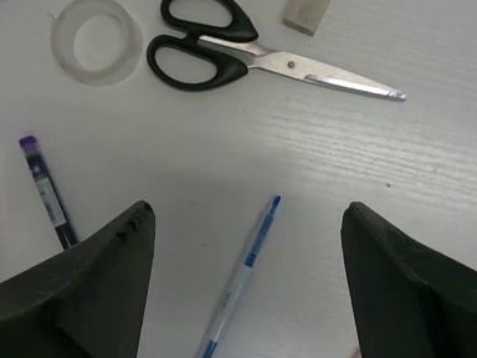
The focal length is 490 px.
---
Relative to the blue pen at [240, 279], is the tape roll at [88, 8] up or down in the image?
up
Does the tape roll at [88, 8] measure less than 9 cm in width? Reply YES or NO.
YES.
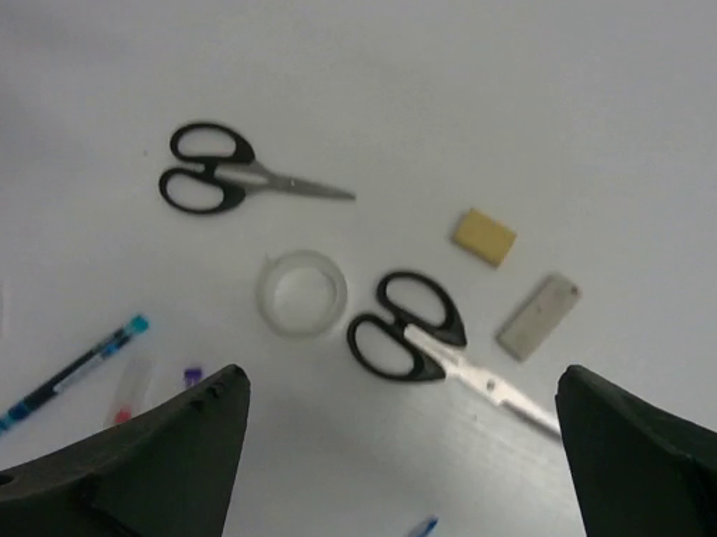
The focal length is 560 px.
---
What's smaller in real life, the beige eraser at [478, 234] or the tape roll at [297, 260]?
beige eraser
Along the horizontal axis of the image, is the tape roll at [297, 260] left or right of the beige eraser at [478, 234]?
left
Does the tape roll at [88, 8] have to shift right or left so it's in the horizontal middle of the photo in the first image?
right
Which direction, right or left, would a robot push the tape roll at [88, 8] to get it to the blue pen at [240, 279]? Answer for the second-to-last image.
right
